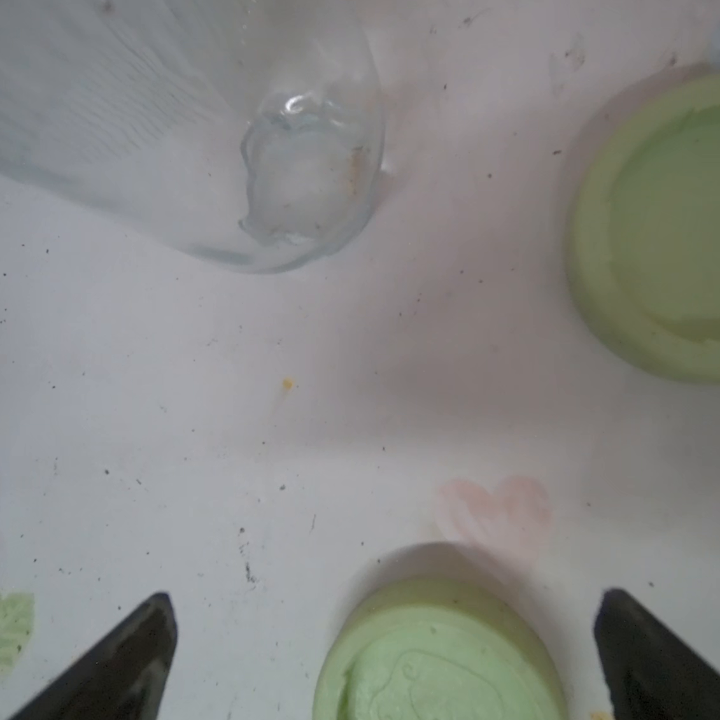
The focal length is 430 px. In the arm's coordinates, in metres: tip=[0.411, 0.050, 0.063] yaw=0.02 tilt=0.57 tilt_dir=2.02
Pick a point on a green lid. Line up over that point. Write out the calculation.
Green lid: at (439, 662)
Going straight down, the gripper lands at: (429, 532)
Gap right in the picture ≈ 0.005 m
Gap up in the picture ≈ -0.034 m
Picture right, in the arm's axes = (cos(yaw), sin(yaw)) = (cos(0.02), sin(0.02)) = (1.000, 0.020)
Picture up, in the arm's axes = (-sin(yaw), cos(yaw)) = (-0.020, 1.000)
Move = gap right · picture right + gap up · picture up = 0.005 · (1.000, 0.020) + (-0.034) · (-0.020, 1.000) = (0.006, -0.034) m
Goal = tip + move = (0.411, 0.050) + (0.006, -0.034) = (0.417, 0.016) m
Length of the move = √(0.006² + (-0.034)²) = 0.035 m
Lined up before moving (within 0.02 m)? 0.035 ≥ 0.02, so no
